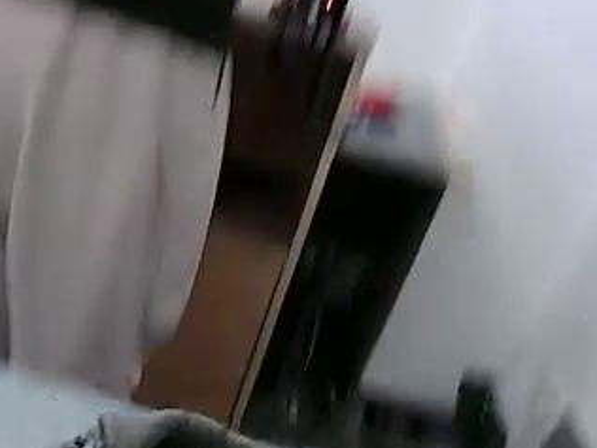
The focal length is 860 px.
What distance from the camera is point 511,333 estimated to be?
5.254ft

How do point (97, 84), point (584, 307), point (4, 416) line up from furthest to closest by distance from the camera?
point (584, 307)
point (97, 84)
point (4, 416)

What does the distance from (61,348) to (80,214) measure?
0.178m

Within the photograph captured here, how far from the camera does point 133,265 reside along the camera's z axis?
93.3 cm

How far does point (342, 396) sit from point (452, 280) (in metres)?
0.318

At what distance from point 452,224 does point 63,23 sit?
0.933 metres

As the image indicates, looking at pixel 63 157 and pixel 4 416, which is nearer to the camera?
pixel 4 416

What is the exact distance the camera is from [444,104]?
1.535 m

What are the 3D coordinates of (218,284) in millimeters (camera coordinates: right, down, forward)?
(-109, 82, 1179)

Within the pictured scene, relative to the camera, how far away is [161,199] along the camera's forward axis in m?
0.911

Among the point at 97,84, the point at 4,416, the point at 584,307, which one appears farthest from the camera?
the point at 584,307

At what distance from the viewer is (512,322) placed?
1592 mm

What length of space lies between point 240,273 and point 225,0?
0.448 meters

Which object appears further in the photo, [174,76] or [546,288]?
[546,288]

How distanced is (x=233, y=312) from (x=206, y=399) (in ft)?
0.514

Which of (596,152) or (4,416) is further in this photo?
(596,152)

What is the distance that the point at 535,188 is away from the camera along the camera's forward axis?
1495 mm

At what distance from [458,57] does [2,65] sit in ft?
2.888

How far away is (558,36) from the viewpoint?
1.415m

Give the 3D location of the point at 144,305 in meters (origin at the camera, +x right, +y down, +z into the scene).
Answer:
(-0.177, 0.093, 0.982)

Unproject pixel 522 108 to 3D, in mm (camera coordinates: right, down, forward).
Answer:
(350, -180, 1475)

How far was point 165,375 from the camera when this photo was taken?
1.235 meters

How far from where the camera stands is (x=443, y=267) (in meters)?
1.603
